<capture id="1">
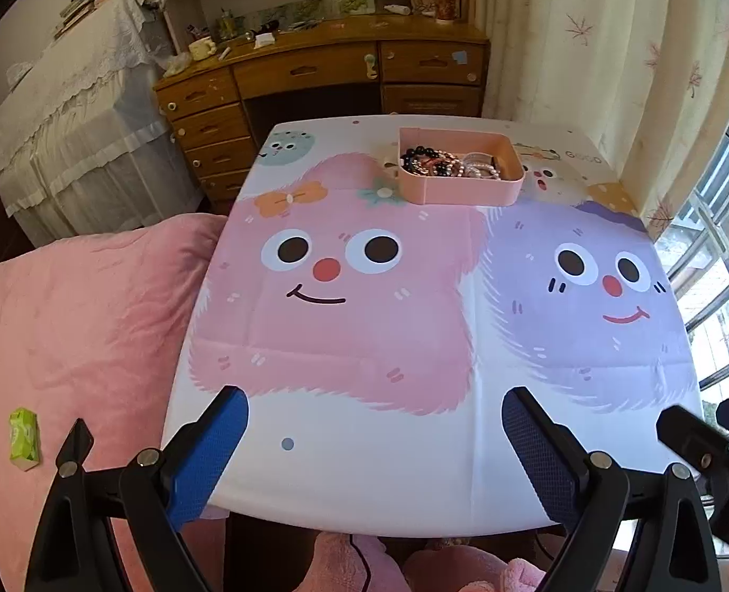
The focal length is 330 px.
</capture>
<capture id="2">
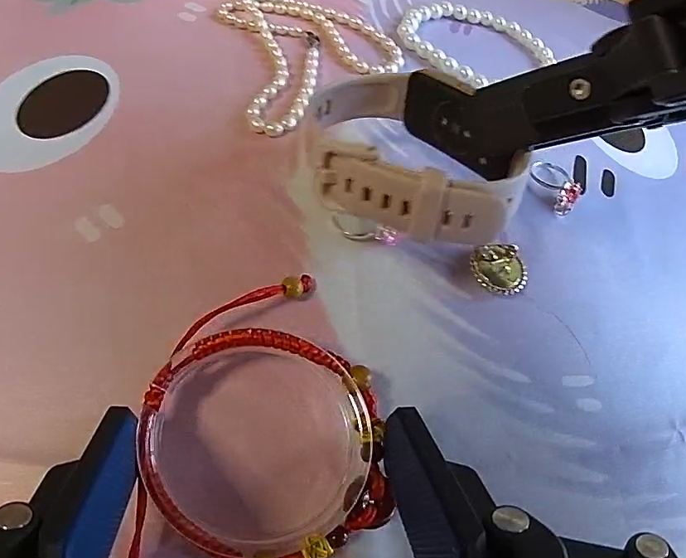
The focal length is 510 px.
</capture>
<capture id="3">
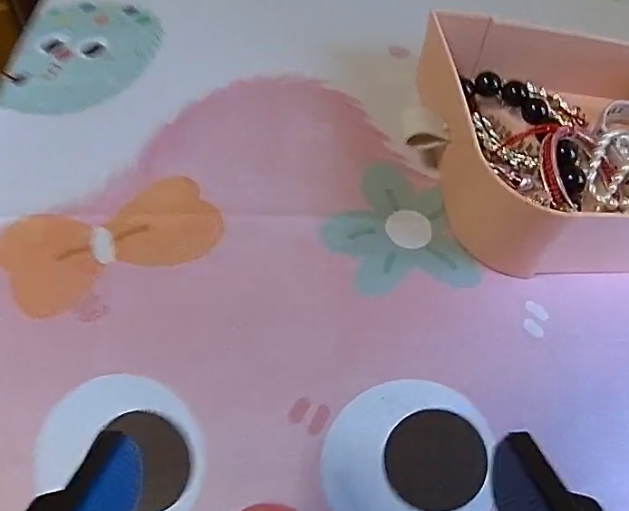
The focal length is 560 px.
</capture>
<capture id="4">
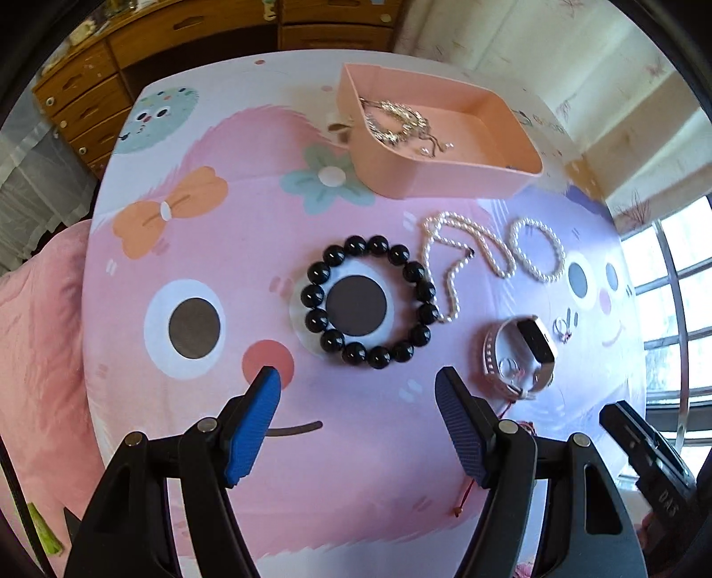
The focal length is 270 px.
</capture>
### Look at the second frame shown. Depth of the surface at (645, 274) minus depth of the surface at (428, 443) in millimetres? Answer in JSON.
{"value_mm": 74}

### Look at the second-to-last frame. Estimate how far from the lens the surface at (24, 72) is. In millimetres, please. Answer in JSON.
{"value_mm": 305}

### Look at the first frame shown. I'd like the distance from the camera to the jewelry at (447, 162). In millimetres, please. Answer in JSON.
{"value_mm": 429}

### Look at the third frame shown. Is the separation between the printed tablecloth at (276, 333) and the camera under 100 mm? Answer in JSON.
{"value": false}

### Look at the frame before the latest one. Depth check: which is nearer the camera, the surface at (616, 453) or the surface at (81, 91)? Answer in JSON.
{"value": "surface at (616, 453)"}

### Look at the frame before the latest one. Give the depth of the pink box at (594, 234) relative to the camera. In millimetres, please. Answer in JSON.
{"value_mm": 209}

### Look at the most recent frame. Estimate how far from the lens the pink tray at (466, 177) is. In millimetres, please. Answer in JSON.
{"value_mm": 180}

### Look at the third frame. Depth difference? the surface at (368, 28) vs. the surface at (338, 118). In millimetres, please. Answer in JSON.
{"value_mm": 44}

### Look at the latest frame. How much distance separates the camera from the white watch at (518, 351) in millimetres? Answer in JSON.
{"value_mm": 191}

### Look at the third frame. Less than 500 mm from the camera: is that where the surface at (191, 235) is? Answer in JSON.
{"value": true}

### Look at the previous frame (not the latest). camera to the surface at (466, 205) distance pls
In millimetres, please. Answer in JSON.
{"value_mm": 232}

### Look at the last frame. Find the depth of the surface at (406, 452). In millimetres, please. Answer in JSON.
{"value_mm": 163}

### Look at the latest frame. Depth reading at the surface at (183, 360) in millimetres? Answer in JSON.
{"value_mm": 154}

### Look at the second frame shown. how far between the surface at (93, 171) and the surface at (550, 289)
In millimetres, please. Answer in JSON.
{"value_mm": 161}

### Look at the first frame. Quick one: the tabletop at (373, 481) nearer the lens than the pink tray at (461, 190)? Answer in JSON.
{"value": true}

